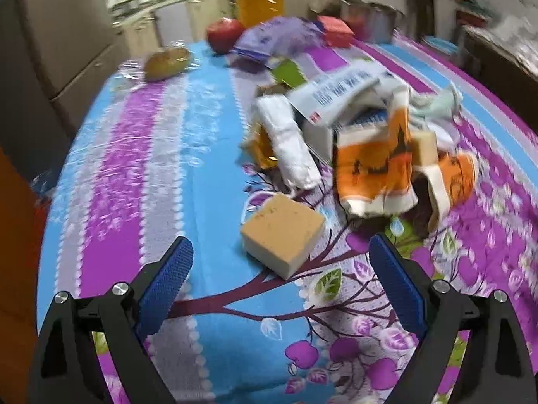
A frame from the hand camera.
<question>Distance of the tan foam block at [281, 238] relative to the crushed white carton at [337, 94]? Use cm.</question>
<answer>Around 12.6 centimetres, point to point.</answer>
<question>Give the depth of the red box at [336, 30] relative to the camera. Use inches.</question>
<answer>15.3 inches or so.</answer>
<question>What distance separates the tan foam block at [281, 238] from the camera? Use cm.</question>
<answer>13.5 centimetres, roughly.</answer>
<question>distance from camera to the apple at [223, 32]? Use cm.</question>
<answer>37.4 centimetres or so.</answer>
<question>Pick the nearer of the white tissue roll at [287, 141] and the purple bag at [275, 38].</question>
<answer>The white tissue roll is in front.</answer>
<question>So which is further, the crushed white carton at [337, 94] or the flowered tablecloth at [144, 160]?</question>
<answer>The flowered tablecloth sits farther back.</answer>
